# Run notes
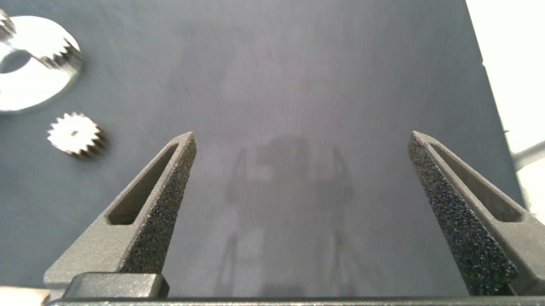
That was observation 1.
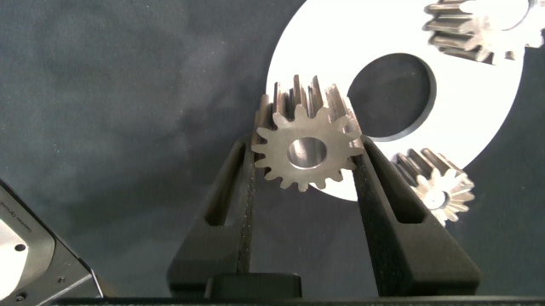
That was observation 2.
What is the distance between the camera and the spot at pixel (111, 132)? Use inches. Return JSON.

{"value_in": 6.6}

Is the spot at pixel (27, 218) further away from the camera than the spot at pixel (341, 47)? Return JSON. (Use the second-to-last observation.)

{"value": false}

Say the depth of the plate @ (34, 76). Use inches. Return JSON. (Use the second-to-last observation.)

{"value_in": 13.1}

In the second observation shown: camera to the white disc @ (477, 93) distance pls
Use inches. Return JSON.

{"value_in": 5.9}

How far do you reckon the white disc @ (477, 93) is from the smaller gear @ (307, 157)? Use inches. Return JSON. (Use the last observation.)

{"value_in": 4.4}

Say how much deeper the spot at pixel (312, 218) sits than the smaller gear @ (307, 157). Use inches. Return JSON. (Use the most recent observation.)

{"value_in": 3.4}

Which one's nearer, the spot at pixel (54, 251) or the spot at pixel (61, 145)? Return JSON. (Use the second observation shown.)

{"value": "spot at pixel (61, 145)"}

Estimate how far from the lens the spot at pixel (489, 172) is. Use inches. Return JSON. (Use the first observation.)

{"value_in": 12.2}

